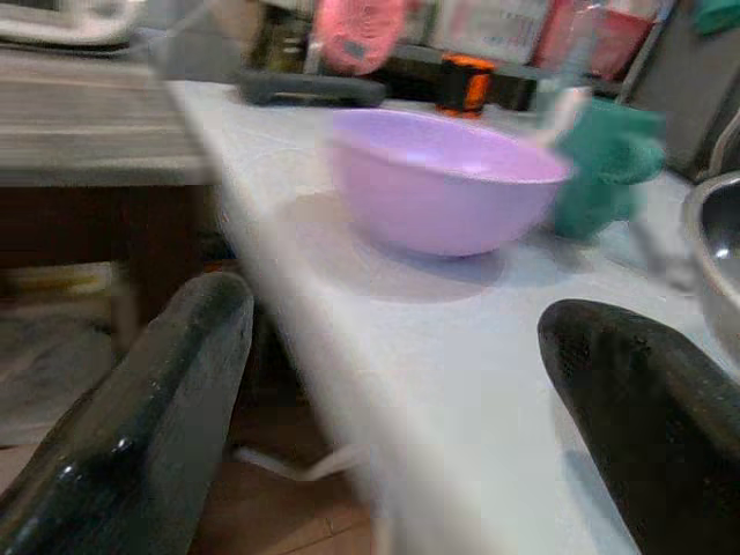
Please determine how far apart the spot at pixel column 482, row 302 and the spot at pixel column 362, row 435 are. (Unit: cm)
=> about 10.7 cm
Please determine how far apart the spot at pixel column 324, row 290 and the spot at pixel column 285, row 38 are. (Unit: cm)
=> about 61.9 cm
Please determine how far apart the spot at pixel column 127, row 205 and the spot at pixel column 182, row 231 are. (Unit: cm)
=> about 4.6 cm
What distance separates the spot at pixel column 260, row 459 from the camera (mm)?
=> about 904 mm
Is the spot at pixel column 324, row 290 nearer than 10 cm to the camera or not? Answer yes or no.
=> no
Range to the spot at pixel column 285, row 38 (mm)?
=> about 720 mm
